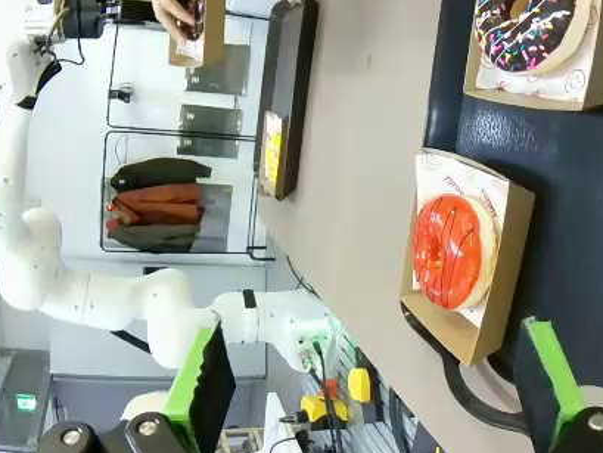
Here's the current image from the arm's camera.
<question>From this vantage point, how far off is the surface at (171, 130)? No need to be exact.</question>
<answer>The depth is 167 inches.</answer>
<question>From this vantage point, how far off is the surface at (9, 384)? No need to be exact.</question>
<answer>The depth is 156 inches.</answer>
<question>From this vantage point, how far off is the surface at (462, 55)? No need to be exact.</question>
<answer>The depth is 17 inches.</answer>
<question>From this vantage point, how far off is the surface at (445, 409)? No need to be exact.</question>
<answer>The depth is 19 inches.</answer>
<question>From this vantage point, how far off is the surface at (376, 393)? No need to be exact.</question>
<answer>The depth is 37 inches.</answer>
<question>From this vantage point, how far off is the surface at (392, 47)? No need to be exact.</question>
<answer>The depth is 23 inches.</answer>
